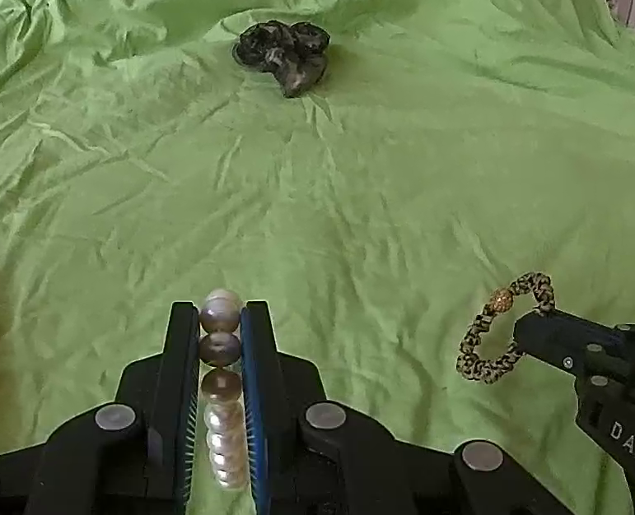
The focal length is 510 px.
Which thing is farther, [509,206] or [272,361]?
[509,206]

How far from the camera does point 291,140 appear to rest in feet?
1.400

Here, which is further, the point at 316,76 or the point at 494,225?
the point at 316,76

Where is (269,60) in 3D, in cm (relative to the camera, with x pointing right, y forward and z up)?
(-4.3, 46.5, 19.1)

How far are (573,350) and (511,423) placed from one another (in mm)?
75

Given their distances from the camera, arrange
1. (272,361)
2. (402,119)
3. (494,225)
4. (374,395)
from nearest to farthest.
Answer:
(272,361) → (374,395) → (494,225) → (402,119)

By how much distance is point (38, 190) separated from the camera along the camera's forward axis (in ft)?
1.163

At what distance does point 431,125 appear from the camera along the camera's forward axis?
0.462m

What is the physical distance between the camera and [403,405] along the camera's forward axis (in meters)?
0.263

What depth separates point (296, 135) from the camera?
1.414 ft

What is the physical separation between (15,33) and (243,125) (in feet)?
1.036

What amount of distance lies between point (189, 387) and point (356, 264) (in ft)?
0.815

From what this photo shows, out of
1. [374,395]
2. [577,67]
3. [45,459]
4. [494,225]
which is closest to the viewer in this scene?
[45,459]

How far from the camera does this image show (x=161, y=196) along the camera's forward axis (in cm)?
36.4

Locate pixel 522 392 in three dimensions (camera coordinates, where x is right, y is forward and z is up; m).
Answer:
(0.119, 0.267, -0.079)

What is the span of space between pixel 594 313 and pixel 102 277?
0.329 m

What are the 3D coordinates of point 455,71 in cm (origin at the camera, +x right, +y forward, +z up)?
(16.7, 54.5, 20.8)

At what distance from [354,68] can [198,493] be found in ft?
1.494

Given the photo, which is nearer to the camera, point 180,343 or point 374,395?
point 180,343

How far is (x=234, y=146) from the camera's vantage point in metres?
0.414

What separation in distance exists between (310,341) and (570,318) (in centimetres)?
14.3

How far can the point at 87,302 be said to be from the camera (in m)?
0.285

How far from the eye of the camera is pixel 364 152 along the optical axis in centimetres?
42.3
